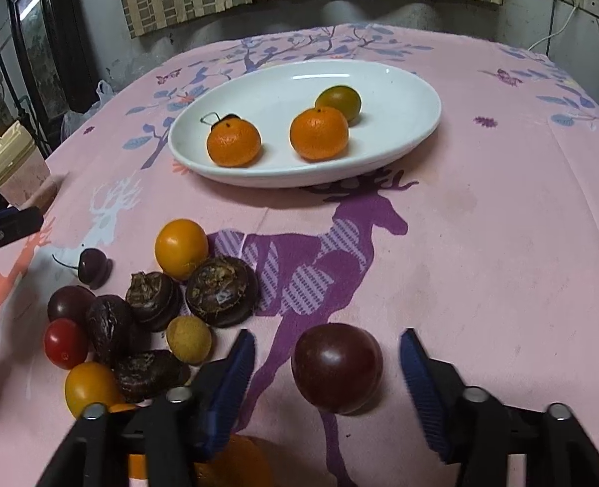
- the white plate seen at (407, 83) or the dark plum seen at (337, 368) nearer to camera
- the dark plum
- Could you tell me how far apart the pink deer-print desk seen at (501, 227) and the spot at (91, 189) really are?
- 40.0 centimetres
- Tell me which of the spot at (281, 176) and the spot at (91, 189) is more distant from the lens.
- the spot at (91, 189)
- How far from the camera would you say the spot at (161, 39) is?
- 105.4 centimetres
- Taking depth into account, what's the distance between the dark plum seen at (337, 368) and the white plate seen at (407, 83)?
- 29.8 centimetres
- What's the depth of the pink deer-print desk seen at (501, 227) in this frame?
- 16.8 centimetres
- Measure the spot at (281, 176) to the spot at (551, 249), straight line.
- 18.1 centimetres
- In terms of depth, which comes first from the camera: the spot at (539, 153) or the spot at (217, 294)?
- the spot at (217, 294)
